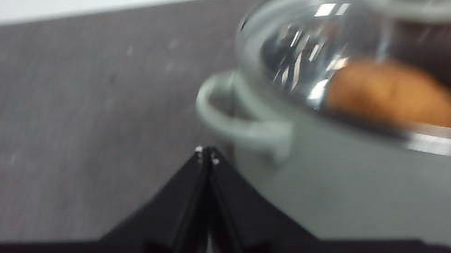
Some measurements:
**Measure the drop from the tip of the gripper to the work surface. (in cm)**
17.0

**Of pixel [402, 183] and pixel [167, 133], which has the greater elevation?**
pixel [402, 183]

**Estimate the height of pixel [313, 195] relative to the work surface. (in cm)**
8.5

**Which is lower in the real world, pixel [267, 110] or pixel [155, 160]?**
pixel [155, 160]

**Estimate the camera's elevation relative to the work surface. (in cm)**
26.0

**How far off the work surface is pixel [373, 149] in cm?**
12.8

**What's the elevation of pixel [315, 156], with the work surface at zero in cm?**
11.1

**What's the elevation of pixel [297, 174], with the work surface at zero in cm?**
9.3

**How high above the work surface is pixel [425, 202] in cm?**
10.7

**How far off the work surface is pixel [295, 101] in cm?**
13.6

